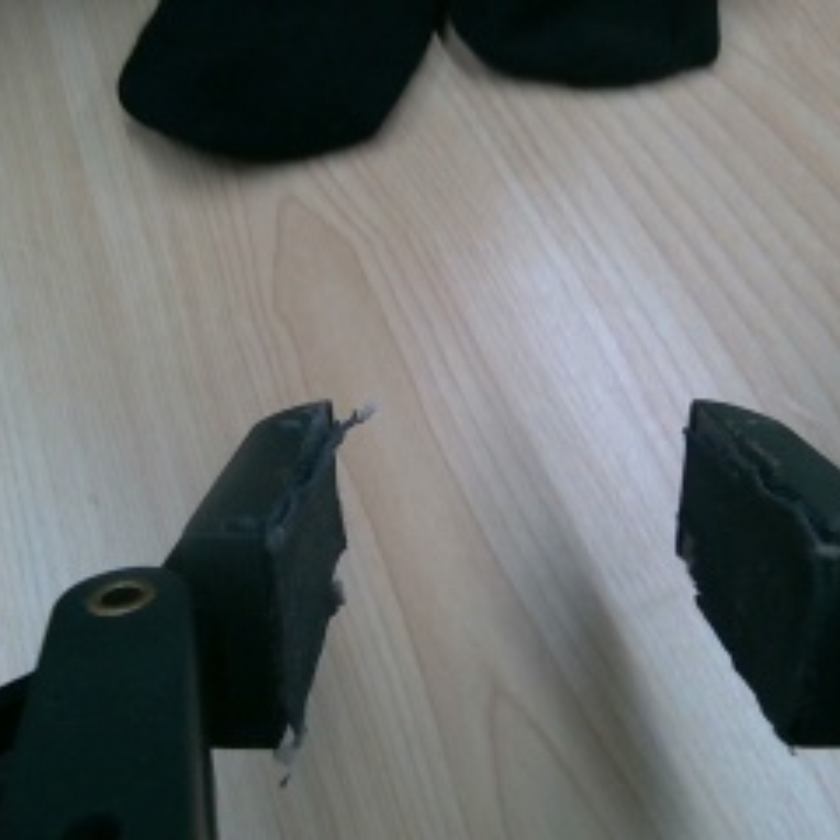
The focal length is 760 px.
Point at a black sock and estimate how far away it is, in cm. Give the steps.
Pixel: (267, 78)
Edge pixels: (120, 80), (407, 80)
Apparent size = 407 − 120 = 287 px
Real size ≈ 7.5 cm
Distance from the camera = focal length × real size ÷ apparent size = 760 × 7.5 ÷ 287 = 19.9 cm
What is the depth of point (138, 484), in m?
0.165
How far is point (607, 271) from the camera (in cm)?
17.6
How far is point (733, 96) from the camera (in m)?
0.194
